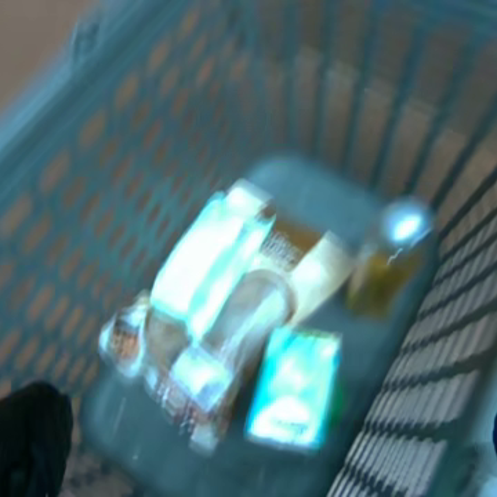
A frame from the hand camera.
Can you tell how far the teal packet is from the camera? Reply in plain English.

It's about 30.1 centimetres away.

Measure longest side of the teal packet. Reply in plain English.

Around 8.1 centimetres, longest side.

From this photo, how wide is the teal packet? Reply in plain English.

That'd be about 5.1 centimetres.

